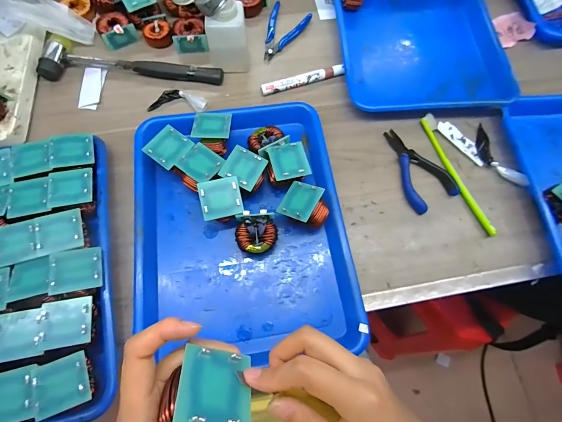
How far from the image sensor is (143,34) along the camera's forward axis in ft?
1.579

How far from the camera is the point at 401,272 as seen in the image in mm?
373

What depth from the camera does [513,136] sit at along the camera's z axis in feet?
1.416

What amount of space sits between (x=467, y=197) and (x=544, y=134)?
0.574 feet

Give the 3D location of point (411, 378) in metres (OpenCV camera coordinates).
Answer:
(0.469, 0.599, 1.085)

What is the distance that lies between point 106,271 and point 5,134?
0.248 meters

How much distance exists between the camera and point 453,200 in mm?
421

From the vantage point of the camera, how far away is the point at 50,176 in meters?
0.354

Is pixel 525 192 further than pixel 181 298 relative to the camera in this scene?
Yes

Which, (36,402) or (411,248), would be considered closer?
(36,402)

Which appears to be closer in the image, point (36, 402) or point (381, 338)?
point (36, 402)

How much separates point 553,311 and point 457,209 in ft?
1.595

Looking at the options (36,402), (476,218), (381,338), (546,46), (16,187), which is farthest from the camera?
(381,338)

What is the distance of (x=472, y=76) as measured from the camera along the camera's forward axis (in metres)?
0.496

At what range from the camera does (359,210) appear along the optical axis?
15.97 inches

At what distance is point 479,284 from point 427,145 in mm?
199

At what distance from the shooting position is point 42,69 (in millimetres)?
451

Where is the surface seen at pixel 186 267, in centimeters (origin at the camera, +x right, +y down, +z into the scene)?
(-11.5, 6.9, 37.0)

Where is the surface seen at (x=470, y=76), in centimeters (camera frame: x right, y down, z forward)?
(31.2, -22.2, 49.9)

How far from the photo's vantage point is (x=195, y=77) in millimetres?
461

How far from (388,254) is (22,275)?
0.413 metres

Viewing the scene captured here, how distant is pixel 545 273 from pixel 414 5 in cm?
48.8

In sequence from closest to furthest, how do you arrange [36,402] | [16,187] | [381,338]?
[36,402]
[16,187]
[381,338]
